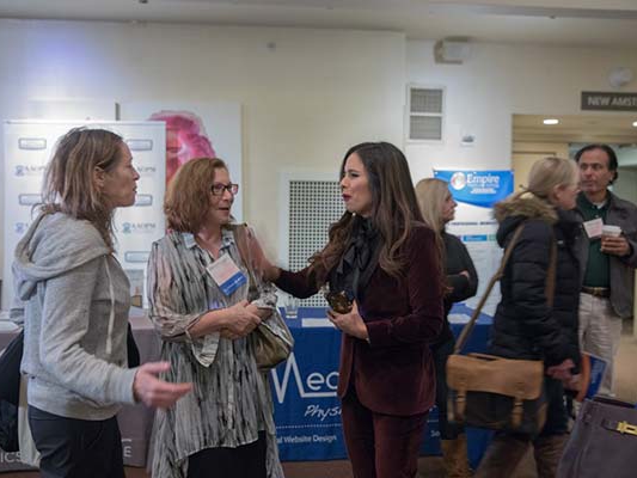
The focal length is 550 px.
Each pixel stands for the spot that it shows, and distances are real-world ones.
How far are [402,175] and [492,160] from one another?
3.72 m

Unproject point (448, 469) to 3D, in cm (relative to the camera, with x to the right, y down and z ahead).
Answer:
(63, 111, 268)

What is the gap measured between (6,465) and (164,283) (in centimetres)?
192

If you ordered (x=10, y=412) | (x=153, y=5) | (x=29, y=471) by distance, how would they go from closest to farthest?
1. (x=10, y=412)
2. (x=29, y=471)
3. (x=153, y=5)

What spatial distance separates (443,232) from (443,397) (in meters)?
0.80

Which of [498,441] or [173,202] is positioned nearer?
[173,202]

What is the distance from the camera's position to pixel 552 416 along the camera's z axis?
2.09m

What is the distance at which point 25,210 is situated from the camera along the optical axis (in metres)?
4.47

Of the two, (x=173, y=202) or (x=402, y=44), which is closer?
(x=173, y=202)

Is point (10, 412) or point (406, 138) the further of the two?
point (406, 138)

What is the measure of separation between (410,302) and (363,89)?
342 cm

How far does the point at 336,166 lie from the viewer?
15.7ft

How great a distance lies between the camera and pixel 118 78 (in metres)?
4.56

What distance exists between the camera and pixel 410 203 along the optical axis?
171 centimetres

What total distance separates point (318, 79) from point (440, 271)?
11.1ft

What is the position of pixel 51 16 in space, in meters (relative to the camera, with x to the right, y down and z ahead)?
(-2.15, -1.80, 4.41)

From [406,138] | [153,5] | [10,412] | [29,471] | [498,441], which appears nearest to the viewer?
[10,412]

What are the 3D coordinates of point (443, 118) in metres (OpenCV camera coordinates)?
(1.15, -1.10, 5.07)

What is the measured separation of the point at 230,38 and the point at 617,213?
3.24 metres

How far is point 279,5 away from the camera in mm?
3900

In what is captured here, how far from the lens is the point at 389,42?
15.5ft

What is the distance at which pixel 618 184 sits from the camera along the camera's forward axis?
8.25 meters

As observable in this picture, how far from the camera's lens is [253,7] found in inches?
165
